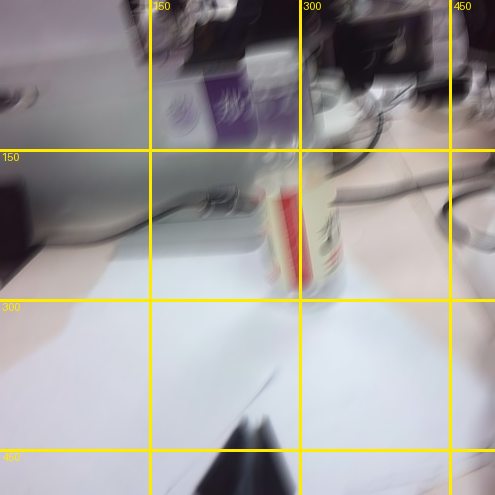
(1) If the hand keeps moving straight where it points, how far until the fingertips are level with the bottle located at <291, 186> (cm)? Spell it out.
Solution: twenty-six centimetres
